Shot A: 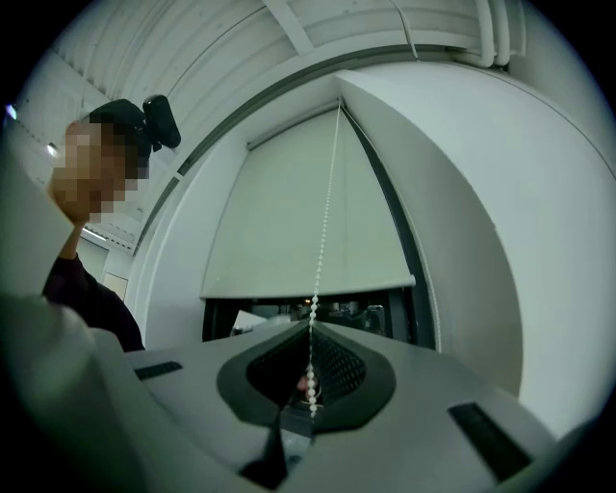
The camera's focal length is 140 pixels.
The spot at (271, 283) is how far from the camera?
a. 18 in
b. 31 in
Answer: a
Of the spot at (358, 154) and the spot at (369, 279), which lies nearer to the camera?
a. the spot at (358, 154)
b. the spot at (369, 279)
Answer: b
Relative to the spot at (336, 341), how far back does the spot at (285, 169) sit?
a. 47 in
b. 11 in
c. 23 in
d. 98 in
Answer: c
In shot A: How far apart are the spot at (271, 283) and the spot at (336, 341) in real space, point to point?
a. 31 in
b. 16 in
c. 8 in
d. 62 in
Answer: b
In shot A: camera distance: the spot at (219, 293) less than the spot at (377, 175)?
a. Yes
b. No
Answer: b
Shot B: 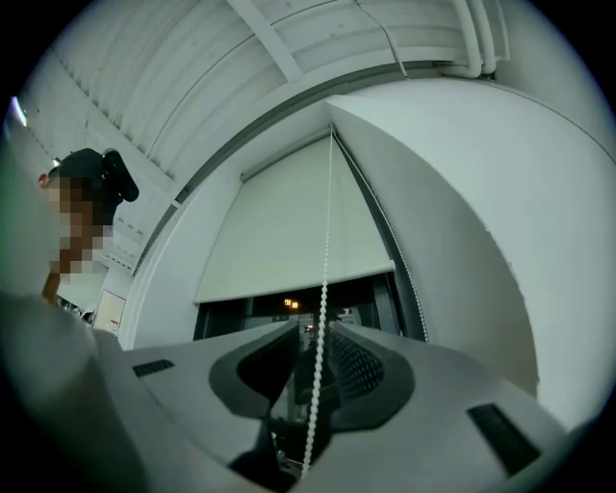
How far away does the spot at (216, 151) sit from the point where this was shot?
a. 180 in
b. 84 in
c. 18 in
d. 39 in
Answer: d
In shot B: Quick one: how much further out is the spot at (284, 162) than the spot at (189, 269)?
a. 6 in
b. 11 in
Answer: b
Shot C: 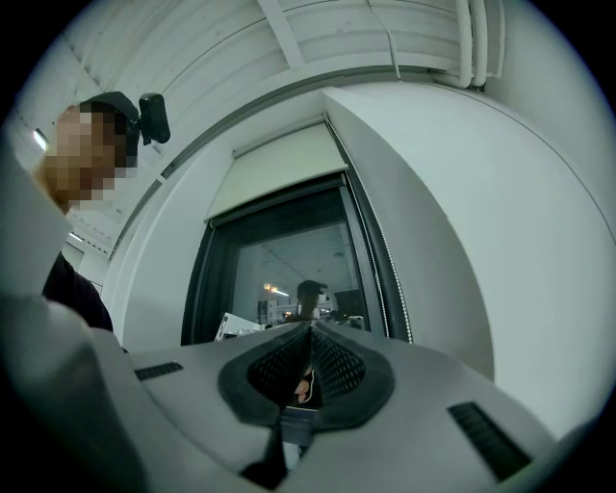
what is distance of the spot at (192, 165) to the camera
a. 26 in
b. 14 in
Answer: a
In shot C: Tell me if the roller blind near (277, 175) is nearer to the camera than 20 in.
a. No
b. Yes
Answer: a
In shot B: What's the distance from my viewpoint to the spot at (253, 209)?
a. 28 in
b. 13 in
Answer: a
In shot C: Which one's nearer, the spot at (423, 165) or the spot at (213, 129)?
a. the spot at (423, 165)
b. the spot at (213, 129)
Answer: a
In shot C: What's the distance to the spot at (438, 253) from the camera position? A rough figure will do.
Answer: 5 in
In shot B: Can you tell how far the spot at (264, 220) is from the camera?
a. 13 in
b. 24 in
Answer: b
